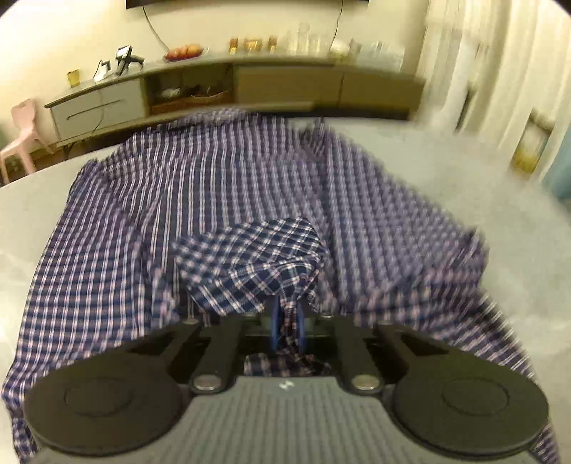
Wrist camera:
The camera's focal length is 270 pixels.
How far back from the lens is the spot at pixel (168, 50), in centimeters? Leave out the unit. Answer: 127.8
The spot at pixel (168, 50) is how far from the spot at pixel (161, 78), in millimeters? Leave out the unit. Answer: 256
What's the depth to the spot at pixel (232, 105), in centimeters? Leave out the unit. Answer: 138.2
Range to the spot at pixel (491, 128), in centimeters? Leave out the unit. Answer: 133.4
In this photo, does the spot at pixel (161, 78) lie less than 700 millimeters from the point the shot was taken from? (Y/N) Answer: N.
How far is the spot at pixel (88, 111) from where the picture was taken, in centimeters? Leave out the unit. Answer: 109.1
